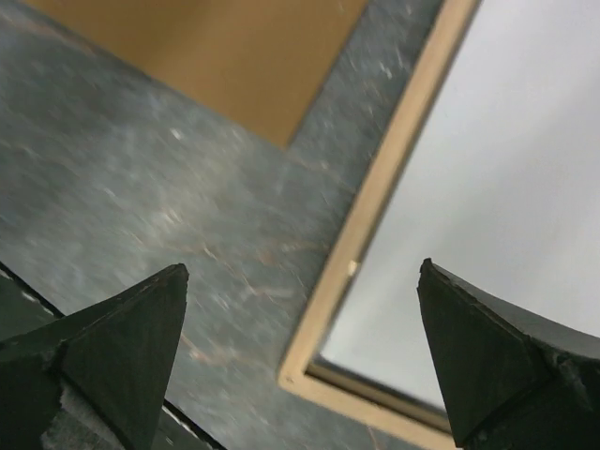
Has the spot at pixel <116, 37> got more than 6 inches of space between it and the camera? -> Yes.
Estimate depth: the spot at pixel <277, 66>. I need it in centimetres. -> About 27.5 centimetres.
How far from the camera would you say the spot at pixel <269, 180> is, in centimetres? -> About 28.4 centimetres.
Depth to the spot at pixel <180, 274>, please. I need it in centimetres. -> About 14.1 centimetres.
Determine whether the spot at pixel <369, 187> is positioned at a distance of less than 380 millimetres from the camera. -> Yes.
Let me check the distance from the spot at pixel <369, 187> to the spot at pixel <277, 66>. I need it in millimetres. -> About 104 millimetres.
